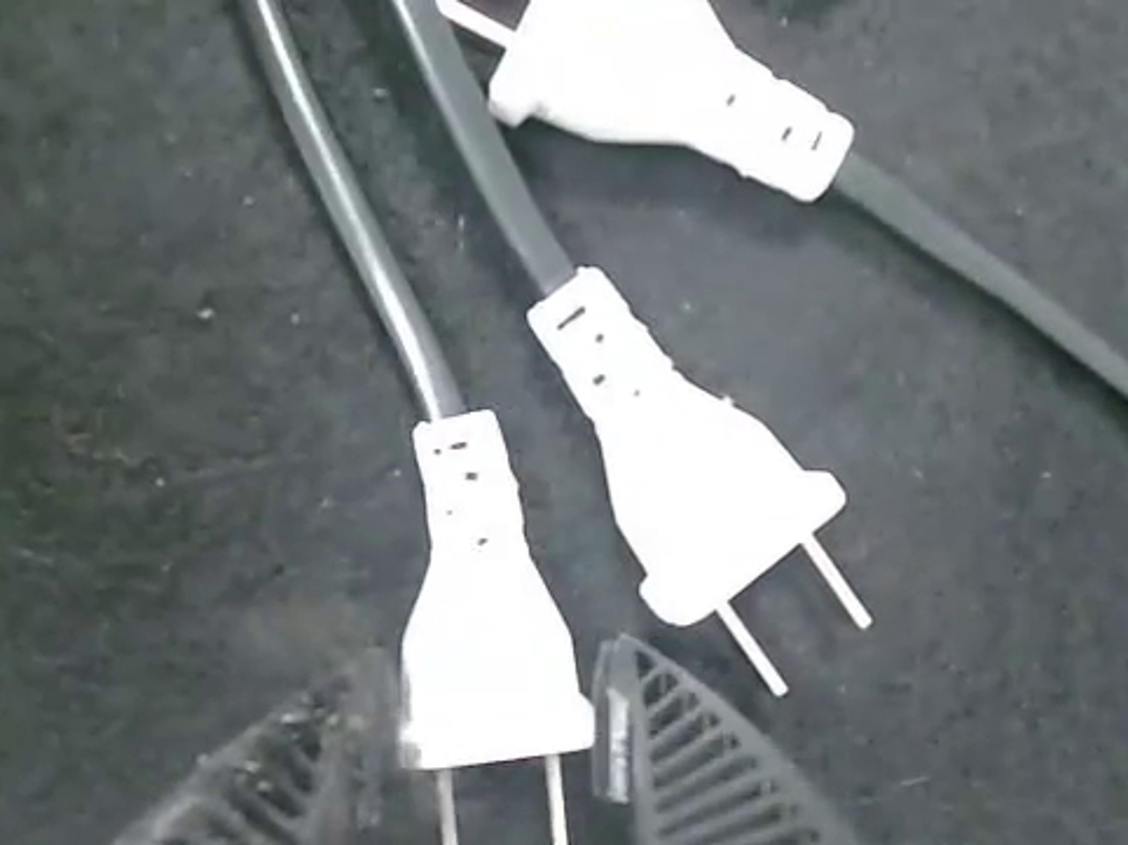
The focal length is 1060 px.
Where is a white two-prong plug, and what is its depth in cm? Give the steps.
Pixel: (494, 696)
Opposite edges: (402, 657), (568, 629)
Size in pixels = sqrt((568 - 402)^2 + (657 - 629)^2) = 168 px
Actual size: about 1.9 cm
Distance from the camera = focal length * actual size / size in pixels = 1060 * 1.9 / 168 = 12.0 cm
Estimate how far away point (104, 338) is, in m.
0.120
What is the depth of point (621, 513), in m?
0.120
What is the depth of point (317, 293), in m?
0.122
